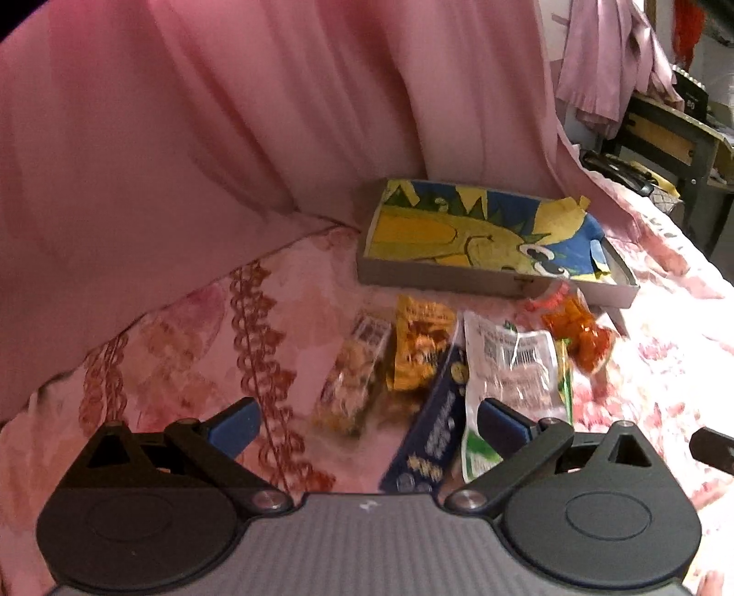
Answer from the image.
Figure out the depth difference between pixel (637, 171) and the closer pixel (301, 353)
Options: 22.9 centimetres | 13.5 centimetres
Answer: 22.9 centimetres
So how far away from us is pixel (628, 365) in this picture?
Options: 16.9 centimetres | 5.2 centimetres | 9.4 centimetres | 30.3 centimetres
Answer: 30.3 centimetres
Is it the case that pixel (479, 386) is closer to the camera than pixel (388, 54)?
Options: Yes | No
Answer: Yes
